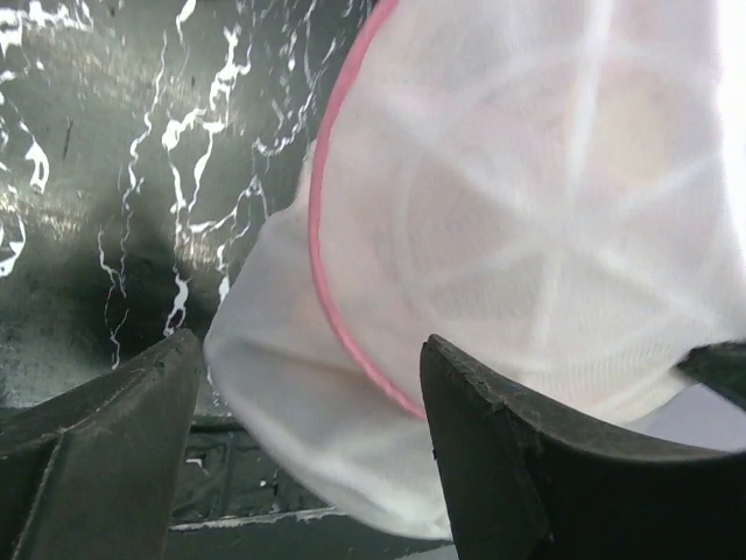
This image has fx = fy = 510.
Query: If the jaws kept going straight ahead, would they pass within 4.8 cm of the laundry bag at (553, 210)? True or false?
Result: False.
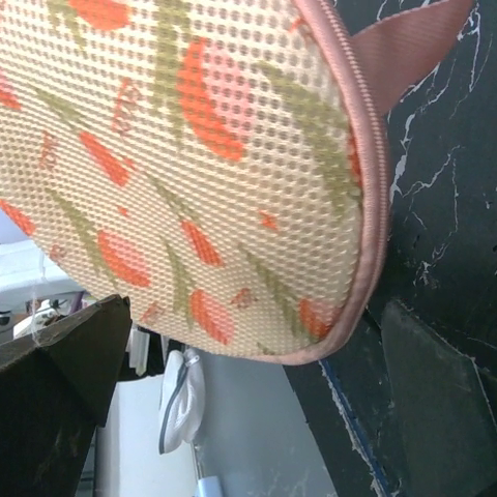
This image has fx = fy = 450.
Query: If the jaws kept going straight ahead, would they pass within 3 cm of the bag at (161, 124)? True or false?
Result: False.
